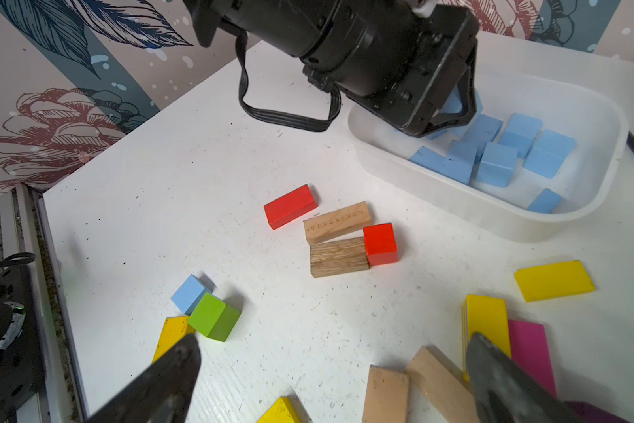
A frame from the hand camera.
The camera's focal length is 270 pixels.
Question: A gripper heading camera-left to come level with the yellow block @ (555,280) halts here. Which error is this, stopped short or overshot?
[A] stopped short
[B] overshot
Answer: B

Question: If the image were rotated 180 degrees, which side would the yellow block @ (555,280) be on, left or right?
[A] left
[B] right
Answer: A

